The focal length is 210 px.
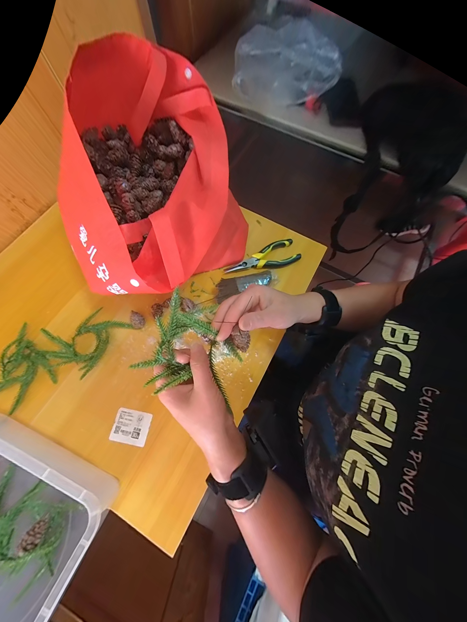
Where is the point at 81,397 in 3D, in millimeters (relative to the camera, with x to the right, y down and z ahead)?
(-260, 147, 352)

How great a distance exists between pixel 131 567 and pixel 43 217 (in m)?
0.795

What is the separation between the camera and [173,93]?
381 millimetres

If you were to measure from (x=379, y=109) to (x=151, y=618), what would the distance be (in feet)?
3.575

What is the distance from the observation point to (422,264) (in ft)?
2.993

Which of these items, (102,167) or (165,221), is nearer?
(165,221)

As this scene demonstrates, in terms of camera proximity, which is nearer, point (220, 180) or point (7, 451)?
point (7, 451)

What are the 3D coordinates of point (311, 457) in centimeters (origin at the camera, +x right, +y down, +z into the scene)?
(8.2, 15.4, 21.7)

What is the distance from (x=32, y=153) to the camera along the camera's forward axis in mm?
414

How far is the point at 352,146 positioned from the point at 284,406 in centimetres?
60.2

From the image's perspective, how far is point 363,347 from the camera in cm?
23.2

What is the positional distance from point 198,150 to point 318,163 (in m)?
0.397

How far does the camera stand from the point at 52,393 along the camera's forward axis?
0.351 meters

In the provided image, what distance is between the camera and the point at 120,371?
0.368 m

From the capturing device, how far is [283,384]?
0.410 meters

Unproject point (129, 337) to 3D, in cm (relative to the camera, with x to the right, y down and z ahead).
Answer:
(-19.4, 4.9, 38.5)

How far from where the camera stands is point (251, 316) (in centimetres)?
22.8

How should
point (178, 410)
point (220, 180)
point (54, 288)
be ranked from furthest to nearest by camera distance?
point (54, 288)
point (220, 180)
point (178, 410)

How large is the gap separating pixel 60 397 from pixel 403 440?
470mm

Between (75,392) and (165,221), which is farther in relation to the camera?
(75,392)

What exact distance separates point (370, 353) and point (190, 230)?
0.284m

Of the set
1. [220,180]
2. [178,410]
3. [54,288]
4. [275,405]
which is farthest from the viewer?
[54,288]

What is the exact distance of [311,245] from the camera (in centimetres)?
48.0
